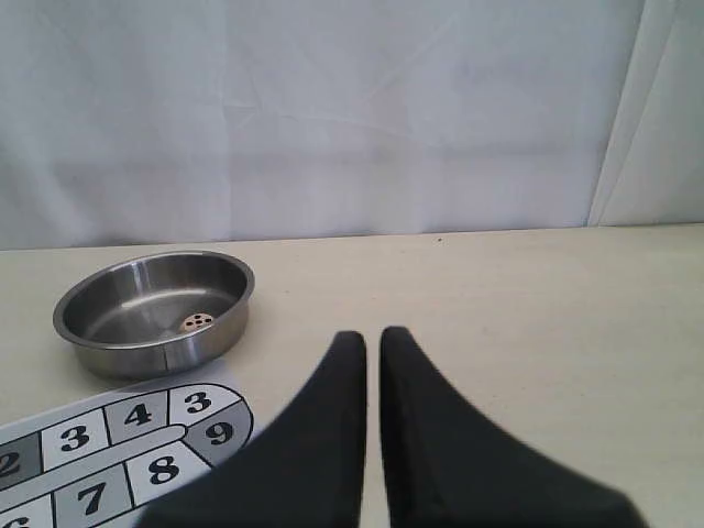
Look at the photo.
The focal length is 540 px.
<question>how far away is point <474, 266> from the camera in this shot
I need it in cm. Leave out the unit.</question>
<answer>64</answer>
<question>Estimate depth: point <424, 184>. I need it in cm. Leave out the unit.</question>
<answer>70</answer>
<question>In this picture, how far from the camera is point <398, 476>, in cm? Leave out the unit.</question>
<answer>9</answer>
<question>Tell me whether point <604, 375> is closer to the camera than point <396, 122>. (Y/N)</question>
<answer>Y</answer>
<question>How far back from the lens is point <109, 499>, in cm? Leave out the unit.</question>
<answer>36</answer>
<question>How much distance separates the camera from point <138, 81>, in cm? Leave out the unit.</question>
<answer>64</answer>
